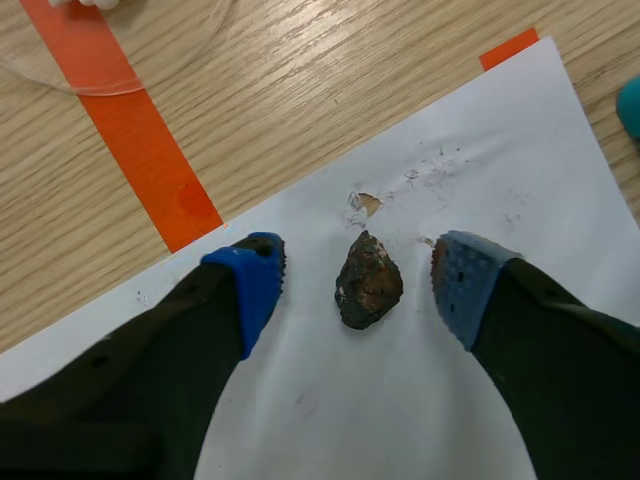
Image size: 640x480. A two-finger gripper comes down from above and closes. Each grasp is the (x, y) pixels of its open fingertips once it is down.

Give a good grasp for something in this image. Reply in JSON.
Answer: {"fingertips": [[307, 251], [422, 312]]}

